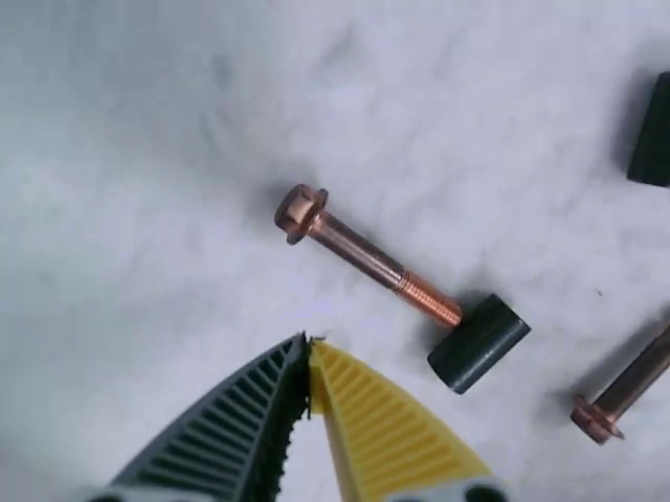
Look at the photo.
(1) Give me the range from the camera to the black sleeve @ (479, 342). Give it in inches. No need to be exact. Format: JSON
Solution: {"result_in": 6}
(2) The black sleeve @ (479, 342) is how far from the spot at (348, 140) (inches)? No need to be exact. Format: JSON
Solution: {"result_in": 3}
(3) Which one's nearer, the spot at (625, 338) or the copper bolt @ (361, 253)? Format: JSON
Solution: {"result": "copper bolt @ (361, 253)"}
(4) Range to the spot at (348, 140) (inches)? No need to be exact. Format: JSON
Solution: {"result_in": 6}
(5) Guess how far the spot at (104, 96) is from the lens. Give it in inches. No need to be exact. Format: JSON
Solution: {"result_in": 6}
